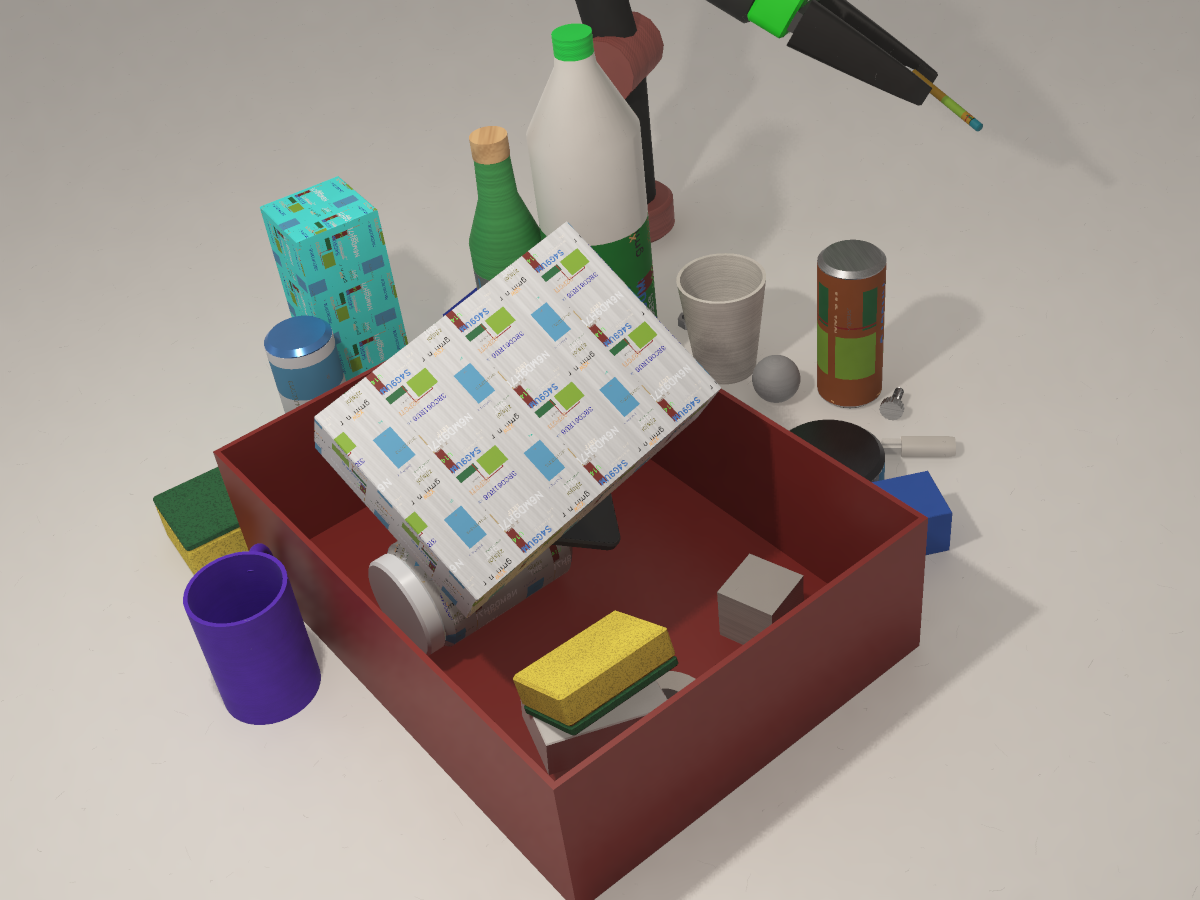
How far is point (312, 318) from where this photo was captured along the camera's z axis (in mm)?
1112

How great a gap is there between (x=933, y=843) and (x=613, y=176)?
531mm

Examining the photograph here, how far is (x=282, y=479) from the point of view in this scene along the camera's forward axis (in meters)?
1.067

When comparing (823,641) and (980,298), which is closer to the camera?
(823,641)

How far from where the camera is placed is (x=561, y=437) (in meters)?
0.903

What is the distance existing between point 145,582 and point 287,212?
0.309m

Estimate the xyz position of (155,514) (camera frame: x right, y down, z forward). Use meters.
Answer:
(-0.361, 0.052, 1.159)

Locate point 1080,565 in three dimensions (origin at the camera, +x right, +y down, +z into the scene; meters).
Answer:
(0.342, 0.082, 1.016)

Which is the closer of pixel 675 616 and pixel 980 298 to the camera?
pixel 675 616

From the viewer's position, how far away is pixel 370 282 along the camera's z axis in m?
1.148

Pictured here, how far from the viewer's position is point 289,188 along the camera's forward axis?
1551 millimetres

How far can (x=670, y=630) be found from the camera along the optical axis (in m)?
1.003

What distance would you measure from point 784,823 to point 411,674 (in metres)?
0.247

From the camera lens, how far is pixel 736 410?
1008 mm

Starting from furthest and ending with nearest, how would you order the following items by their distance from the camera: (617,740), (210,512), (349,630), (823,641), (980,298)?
(980,298)
(210,512)
(349,630)
(823,641)
(617,740)

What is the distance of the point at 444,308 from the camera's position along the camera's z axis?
1344 mm

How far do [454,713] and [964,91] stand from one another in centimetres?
102.7
